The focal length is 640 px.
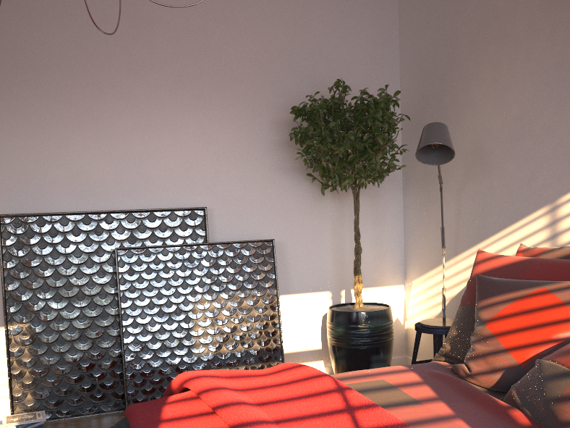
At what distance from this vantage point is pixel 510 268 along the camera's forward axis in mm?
2814

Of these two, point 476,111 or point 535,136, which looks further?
point 476,111

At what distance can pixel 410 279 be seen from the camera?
467 centimetres

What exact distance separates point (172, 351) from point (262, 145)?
1.50 m

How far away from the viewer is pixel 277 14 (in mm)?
4419

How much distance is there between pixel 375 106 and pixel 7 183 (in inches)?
89.0

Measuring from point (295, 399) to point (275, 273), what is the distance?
2186 millimetres

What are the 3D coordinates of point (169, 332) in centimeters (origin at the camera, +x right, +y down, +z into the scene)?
(-71, 73, 392)

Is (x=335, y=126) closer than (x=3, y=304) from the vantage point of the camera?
No

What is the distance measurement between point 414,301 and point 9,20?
3211 mm

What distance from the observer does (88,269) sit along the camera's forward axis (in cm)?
388

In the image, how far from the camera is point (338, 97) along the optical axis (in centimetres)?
412

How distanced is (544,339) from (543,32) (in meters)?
1.79

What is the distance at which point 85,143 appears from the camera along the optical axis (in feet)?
13.1

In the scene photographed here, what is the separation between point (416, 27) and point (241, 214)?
1756 millimetres

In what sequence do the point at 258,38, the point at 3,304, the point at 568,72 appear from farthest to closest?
the point at 258,38 > the point at 3,304 > the point at 568,72

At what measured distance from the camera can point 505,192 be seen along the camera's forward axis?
3.67m

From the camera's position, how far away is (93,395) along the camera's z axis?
12.6 ft

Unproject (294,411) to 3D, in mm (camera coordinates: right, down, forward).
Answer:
(28, 600, 1912)

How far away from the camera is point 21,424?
11.3 feet

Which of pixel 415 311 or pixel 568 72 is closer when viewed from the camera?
pixel 568 72

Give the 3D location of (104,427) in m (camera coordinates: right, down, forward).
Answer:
(-1.03, 1.22, 3.58)

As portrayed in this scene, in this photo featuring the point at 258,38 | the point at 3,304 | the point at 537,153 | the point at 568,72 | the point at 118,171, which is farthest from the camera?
the point at 258,38
